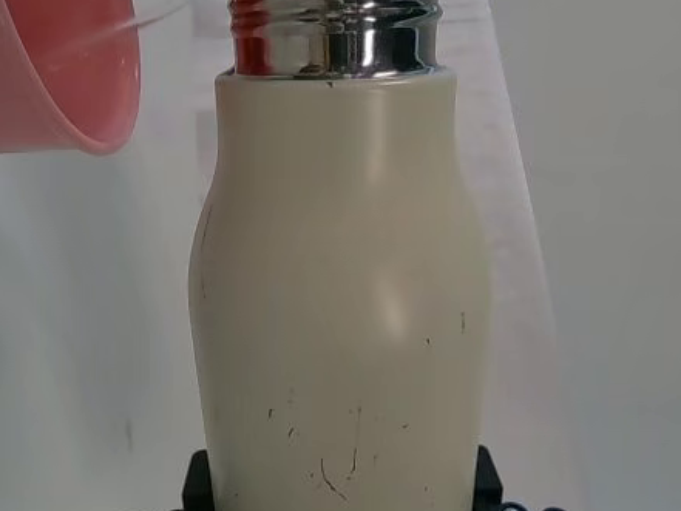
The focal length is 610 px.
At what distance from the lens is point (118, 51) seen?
0.147m

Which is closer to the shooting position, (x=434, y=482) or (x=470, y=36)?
(x=434, y=482)

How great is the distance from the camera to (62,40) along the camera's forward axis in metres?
0.146

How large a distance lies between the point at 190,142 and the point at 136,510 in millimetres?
318

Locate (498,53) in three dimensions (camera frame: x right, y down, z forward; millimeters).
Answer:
(160, -207, 631)

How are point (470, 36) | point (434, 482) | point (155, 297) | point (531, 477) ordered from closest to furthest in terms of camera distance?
point (434, 482) → point (155, 297) → point (531, 477) → point (470, 36)

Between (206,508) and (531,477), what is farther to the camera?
(531,477)

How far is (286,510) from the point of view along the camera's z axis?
0.135 m

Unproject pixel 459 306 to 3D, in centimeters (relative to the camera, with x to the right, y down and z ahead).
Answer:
(2.4, 1.0, 12.3)

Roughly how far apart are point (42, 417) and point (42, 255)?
0.068 metres

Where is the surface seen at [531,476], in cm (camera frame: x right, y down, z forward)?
(15.9, 18.4, 50.5)

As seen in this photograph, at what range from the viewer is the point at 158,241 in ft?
1.354

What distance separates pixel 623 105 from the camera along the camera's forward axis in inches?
26.04

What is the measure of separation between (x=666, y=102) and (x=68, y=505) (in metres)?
0.675

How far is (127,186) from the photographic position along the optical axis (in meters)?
0.367

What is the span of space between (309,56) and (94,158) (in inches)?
9.90

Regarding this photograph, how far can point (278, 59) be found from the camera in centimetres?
11.0

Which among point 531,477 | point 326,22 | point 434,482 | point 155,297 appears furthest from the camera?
point 531,477

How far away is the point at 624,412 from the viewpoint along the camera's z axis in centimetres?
64.8

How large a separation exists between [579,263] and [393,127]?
593mm

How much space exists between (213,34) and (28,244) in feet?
1.538

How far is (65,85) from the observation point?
0.473 ft

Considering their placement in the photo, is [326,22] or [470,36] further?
[470,36]
